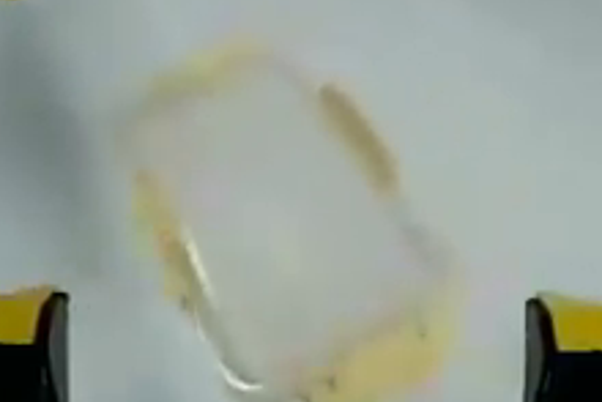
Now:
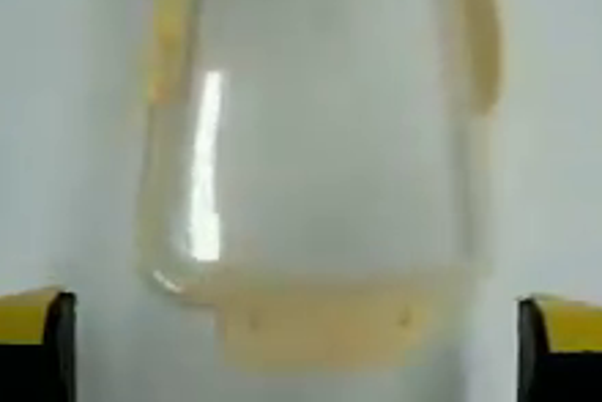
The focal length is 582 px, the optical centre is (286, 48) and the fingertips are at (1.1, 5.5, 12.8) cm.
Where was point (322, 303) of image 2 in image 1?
[364, 344]
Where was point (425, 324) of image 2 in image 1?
[438, 329]
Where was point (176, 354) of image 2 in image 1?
out of view
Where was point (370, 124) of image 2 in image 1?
[325, 232]
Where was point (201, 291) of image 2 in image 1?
[277, 378]
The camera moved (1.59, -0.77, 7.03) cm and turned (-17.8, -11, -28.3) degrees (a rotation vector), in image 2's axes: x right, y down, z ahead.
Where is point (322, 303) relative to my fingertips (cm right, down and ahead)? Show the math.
Same point in image 1: (364, 344)
Lens distortion: too large to triangulate
Estimated depth: about 15.8 cm
Right of the camera: about 1.1 cm
Down from the camera: about 7.5 cm
From the fingertips = (right, down, depth) - fingertips = (1.1, 7.5, 15.8) - (1.1, 5.5, 12.8) = (0.0, 2.0, 3.0) cm
Between the fingers? no
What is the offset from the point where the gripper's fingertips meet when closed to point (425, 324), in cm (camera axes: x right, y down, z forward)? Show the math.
Same point in image 1: (438, 329)
Lens distortion: too large to triangulate
Estimated depth: about 15.8 cm
Right of the camera: about 4.2 cm
Down from the camera: about 8.3 cm
From the fingertips = (right, down, depth) - fingertips = (4.2, 8.3, 15.8) - (1.1, 5.5, 12.8) = (3.1, 2.8, 3.0) cm
Between the fingers? no
